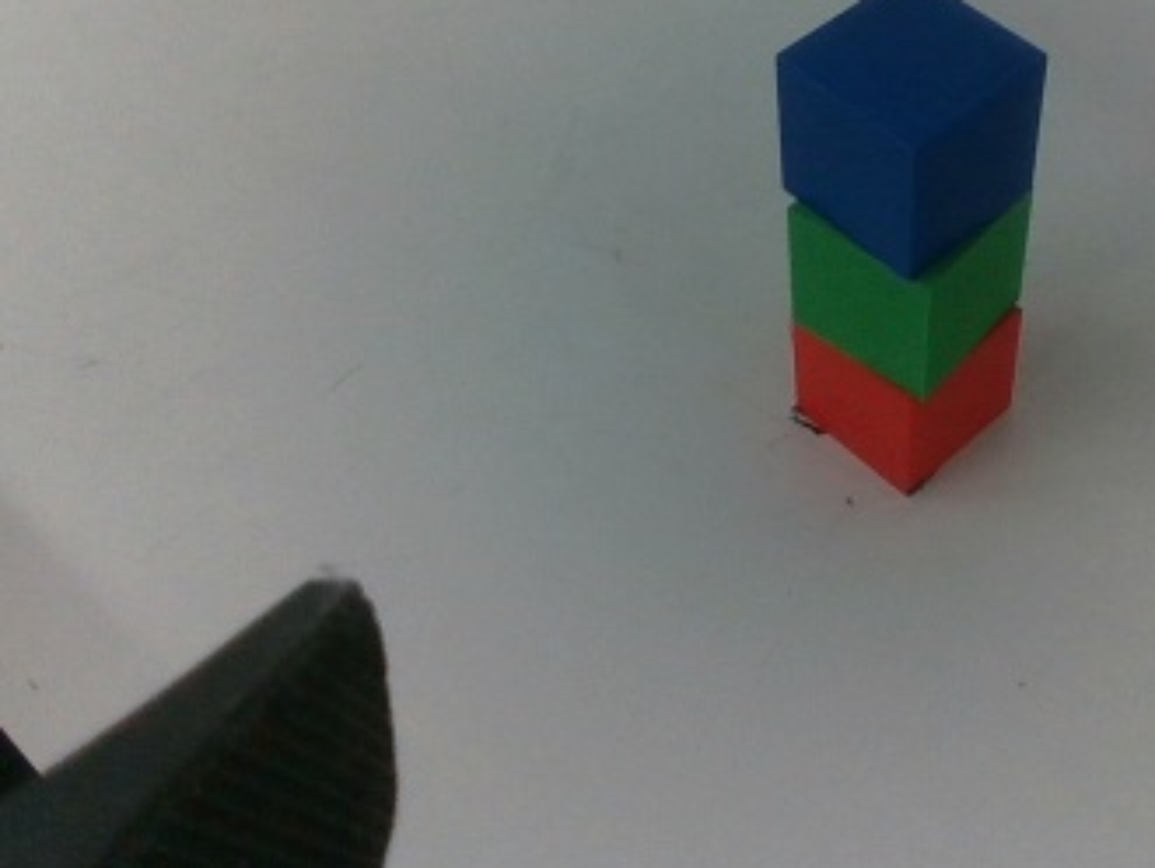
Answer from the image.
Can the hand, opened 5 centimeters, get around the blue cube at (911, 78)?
no
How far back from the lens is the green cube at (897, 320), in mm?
432 millimeters
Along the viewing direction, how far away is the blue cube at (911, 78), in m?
0.389 meters
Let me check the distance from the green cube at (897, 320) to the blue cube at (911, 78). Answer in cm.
7.4 centimeters
